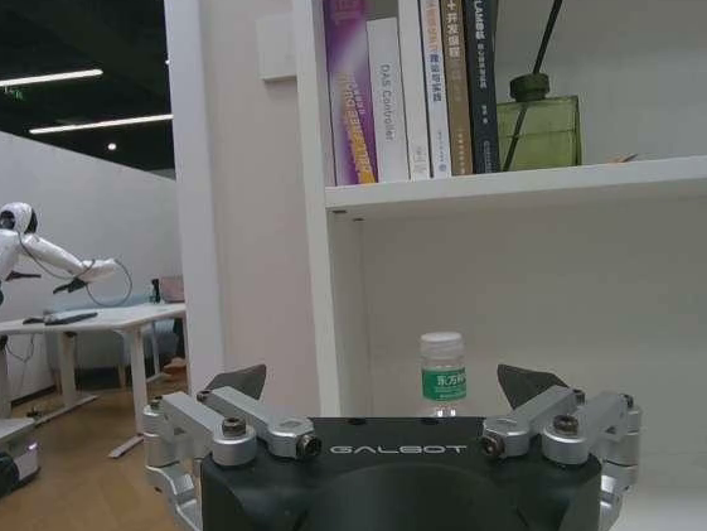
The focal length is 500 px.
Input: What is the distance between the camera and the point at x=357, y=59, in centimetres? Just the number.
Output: 48.9
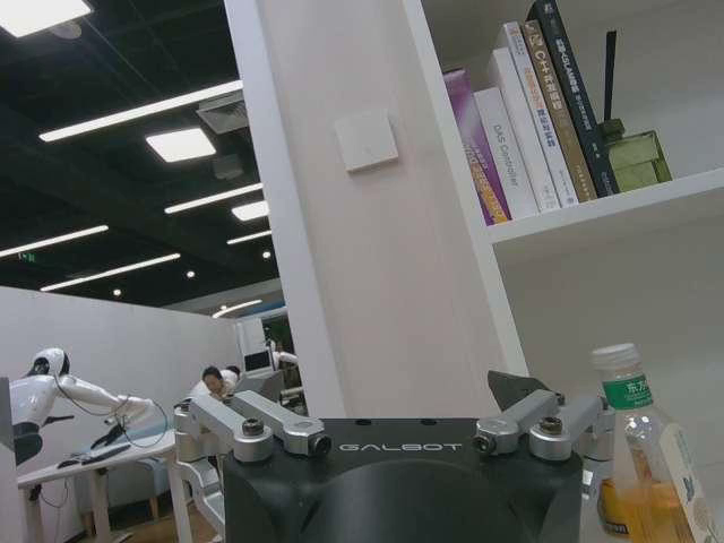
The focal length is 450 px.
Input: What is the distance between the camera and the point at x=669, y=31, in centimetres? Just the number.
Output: 68.5
